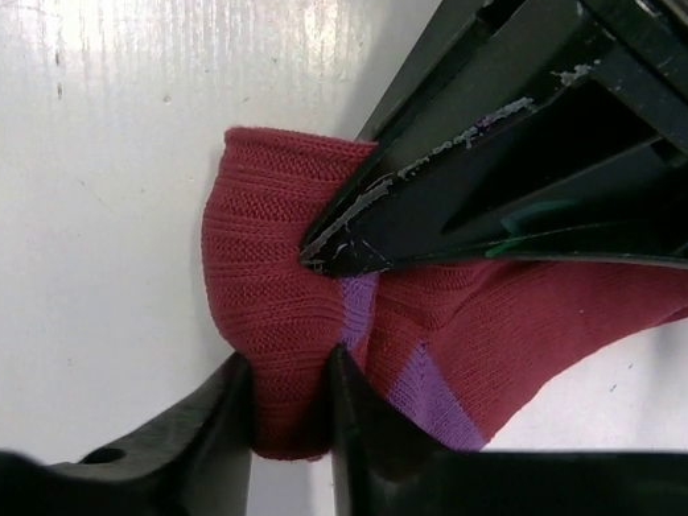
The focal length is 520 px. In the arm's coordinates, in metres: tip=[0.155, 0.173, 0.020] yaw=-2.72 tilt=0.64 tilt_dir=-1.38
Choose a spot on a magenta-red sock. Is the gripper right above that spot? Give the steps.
Magenta-red sock: pixel (275, 256)
Going straight down, the gripper lands at: (292, 357)
Offset right in the image ≈ -0.005 m
Offset up in the image ≈ 0.032 m
Image right, in the arm's axes = (cos(yaw), sin(yaw)) = (cos(-2.72), sin(-2.72)) = (-0.912, -0.409)
Image up, in the arm's axes = (-sin(yaw), cos(yaw)) = (0.409, -0.912)
Move = offset right × image right + offset up × image up = -0.005 × (-0.912, -0.409) + 0.032 × (0.409, -0.912) = (0.018, -0.027) m
New position = tip + move = (0.155, 0.173) + (0.018, -0.027) = (0.173, 0.146) m
Length of the move = √(0.018² + (-0.027)²) = 0.032 m
Lined up (within 0.02 m)? 0.032 ≥ 0.02, so no
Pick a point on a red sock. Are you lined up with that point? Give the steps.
Red sock: pixel (275, 283)
Going straight down, the gripper lands at: (292, 357)
Offset right in the image ≈ -0.006 m
Offset up in the image ≈ 0.026 m
Image right, in the arm's axes = (cos(yaw), sin(yaw)) = (cos(-2.72), sin(-2.72)) = (-0.912, -0.409)
Image up, in the arm's axes = (-sin(yaw), cos(yaw)) = (0.409, -0.912)
Move = offset right × image right + offset up × image up = -0.006 × (-0.912, -0.409) + 0.026 × (0.409, -0.912) = (0.016, -0.021) m
New position = tip + move = (0.155, 0.173) + (0.016, -0.021) = (0.171, 0.152) m
Length of the move = √(0.016² + (-0.021)²) = 0.026 m
Lined up (within 0.02 m)? 0.026 ≥ 0.02, so no
